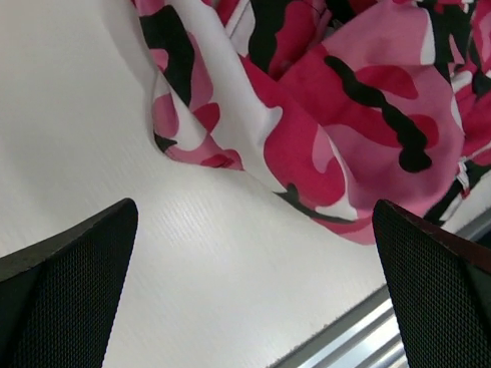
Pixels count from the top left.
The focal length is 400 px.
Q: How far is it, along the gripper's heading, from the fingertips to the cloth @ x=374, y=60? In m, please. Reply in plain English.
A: Along the tool axis, the cloth @ x=374, y=60 sits beyond the tool tip by 0.13 metres.
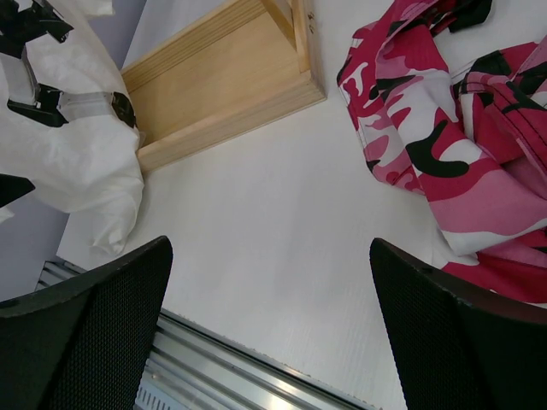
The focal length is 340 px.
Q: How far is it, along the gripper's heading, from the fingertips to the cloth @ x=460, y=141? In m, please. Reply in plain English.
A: Along the tool axis, the cloth @ x=460, y=141 sits beyond the tool tip by 0.12 metres.
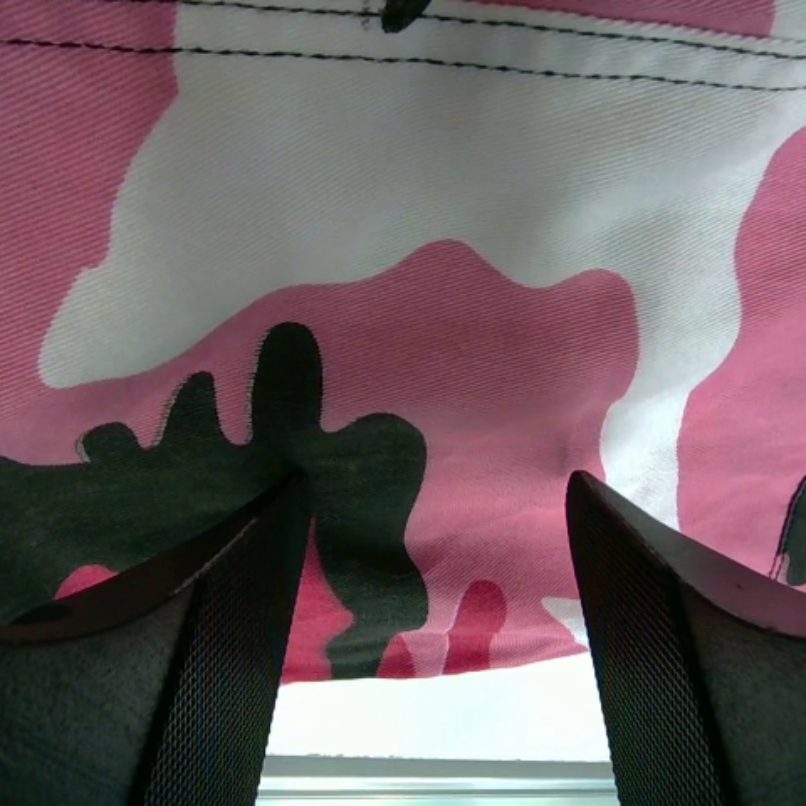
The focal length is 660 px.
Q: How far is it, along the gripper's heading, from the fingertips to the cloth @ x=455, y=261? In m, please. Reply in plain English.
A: Along the tool axis, the cloth @ x=455, y=261 sits beyond the tool tip by 0.01 metres.
